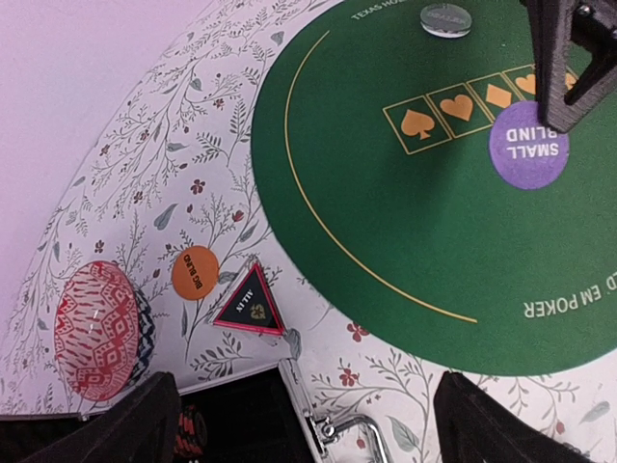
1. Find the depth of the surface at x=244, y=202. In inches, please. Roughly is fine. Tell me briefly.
About 11 inches.
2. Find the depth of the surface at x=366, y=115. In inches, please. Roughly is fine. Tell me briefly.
About 11 inches.
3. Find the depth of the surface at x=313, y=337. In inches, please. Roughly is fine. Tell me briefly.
About 9 inches.
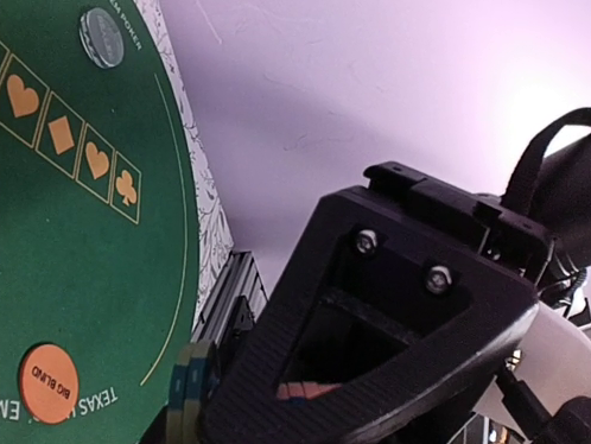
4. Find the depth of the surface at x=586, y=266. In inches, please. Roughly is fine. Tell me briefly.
About 6 inches.
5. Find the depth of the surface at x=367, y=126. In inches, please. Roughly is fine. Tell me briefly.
About 24 inches.
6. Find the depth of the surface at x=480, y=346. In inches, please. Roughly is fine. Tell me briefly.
About 3 inches.
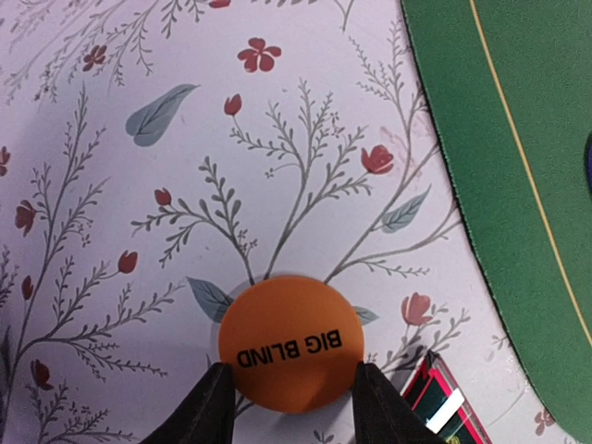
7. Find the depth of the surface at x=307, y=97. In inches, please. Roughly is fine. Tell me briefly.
About 4 inches.
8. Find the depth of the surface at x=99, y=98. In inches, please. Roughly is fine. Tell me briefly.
About 4 inches.
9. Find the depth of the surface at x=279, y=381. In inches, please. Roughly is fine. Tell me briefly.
About 4 inches.
